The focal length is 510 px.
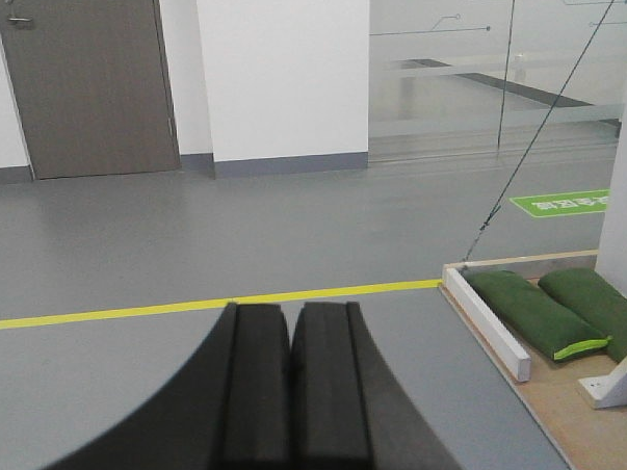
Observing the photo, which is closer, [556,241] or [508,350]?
[508,350]

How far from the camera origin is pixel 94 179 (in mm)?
3188

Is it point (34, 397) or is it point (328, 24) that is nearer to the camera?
point (34, 397)

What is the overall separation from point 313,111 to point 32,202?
1675 mm

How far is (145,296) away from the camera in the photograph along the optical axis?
6.185ft

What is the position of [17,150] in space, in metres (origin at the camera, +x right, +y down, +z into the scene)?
(-1.817, -0.520, 3.092)

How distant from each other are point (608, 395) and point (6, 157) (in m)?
3.274

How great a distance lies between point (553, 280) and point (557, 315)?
10.33 inches

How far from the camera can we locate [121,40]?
292.9 centimetres

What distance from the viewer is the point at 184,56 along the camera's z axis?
3018 millimetres

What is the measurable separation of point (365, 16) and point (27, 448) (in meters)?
2.554

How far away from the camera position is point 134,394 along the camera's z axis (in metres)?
1.423

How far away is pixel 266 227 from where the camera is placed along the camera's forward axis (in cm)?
242.3

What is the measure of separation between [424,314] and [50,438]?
1134mm

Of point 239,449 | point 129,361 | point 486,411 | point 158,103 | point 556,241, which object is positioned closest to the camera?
point 239,449

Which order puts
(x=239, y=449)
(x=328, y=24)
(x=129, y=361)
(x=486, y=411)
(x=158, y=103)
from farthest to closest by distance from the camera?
(x=158, y=103) > (x=328, y=24) > (x=129, y=361) > (x=486, y=411) > (x=239, y=449)

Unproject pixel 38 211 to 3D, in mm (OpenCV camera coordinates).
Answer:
(-1469, -125, 2718)

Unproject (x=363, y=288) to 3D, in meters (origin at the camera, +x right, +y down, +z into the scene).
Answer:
(0.180, 0.194, 1.890)

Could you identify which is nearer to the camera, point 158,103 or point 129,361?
point 129,361

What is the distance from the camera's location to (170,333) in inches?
65.87

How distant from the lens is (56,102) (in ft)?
9.892

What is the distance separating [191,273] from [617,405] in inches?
56.51

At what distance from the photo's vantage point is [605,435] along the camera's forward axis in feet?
4.082
